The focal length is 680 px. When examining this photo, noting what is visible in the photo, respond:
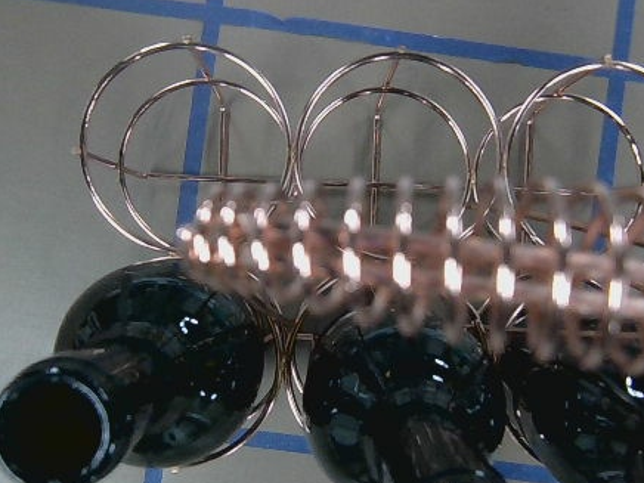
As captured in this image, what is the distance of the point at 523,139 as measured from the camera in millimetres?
395

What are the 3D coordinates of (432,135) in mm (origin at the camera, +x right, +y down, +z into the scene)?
(63, -61, 395)

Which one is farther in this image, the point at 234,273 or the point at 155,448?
the point at 155,448

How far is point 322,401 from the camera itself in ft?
0.77

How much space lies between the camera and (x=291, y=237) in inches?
2.94

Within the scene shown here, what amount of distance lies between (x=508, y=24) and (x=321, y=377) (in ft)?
0.85

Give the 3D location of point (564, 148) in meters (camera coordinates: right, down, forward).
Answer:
(0.140, -0.054, 0.395)

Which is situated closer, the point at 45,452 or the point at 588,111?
the point at 45,452

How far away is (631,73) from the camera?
0.40 m

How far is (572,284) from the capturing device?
0.07 meters

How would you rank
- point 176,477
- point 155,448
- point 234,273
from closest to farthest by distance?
point 234,273 → point 155,448 → point 176,477

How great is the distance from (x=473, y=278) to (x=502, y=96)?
34.7cm

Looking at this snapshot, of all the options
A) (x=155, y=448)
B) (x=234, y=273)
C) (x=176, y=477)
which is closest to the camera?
(x=234, y=273)

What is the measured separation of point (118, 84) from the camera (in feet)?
1.30

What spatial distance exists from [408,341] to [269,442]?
0.19 m

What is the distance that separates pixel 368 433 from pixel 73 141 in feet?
0.89

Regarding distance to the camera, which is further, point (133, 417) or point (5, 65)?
point (5, 65)

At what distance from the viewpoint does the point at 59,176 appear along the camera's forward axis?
0.40 meters

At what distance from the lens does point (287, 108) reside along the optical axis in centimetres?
39.6

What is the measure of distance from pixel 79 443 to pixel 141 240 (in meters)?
0.25

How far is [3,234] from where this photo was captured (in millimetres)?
395

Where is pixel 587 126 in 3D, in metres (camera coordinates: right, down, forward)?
(0.153, -0.067, 0.396)

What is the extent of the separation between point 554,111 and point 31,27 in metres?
0.30
